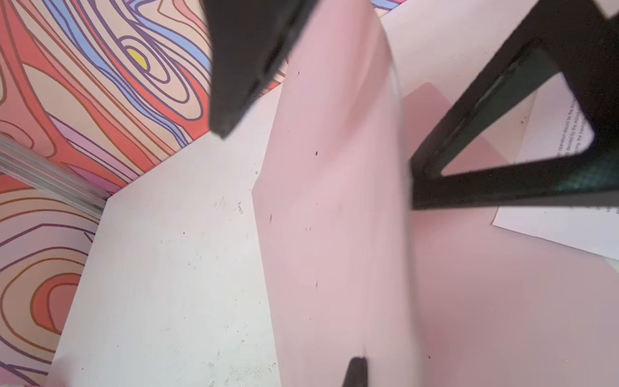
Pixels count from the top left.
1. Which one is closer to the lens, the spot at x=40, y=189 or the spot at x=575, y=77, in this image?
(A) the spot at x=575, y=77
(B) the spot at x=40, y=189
A
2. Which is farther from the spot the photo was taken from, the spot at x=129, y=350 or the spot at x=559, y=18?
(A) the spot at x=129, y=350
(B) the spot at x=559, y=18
A
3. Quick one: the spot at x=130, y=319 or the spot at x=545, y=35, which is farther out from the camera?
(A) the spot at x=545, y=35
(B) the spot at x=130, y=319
B
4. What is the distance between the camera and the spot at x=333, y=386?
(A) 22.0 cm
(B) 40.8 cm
A
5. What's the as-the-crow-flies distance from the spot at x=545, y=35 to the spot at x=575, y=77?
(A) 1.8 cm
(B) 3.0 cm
A
